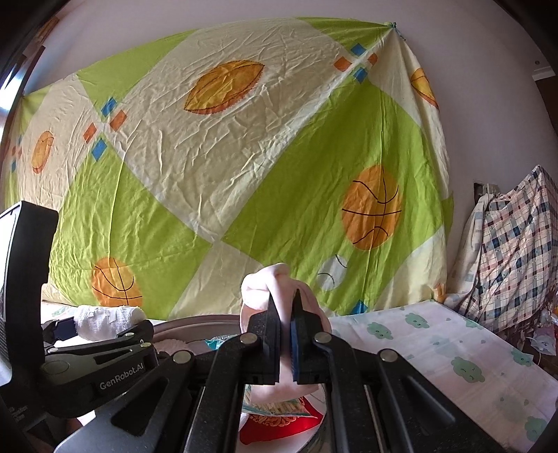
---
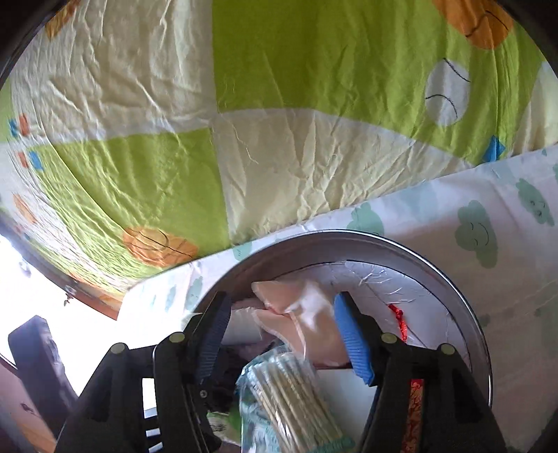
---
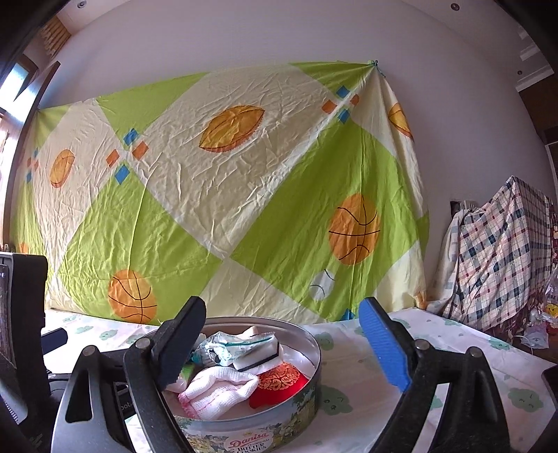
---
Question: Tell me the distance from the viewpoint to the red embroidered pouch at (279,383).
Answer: 206 mm

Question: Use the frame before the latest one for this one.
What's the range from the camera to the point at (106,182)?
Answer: 198 mm

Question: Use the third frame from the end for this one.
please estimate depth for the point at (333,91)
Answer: 329 mm

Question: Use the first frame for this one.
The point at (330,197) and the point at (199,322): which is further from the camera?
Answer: the point at (330,197)

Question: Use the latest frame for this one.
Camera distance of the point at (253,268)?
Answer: 462 mm

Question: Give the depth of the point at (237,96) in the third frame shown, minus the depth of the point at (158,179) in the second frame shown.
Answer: 223 mm

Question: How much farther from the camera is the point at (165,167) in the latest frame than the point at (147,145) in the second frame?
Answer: 240 mm

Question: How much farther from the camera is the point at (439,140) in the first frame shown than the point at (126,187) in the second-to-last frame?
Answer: 138 mm

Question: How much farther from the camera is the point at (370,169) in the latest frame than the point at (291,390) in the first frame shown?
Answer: 373 mm

